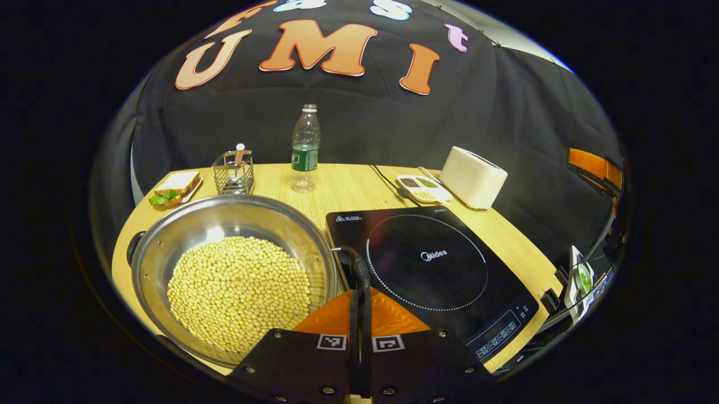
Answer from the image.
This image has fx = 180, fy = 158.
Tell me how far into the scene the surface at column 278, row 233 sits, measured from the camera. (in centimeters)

24.2

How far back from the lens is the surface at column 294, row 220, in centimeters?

23.5

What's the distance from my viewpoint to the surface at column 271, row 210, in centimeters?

24.4

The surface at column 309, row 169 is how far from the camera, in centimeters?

39.6

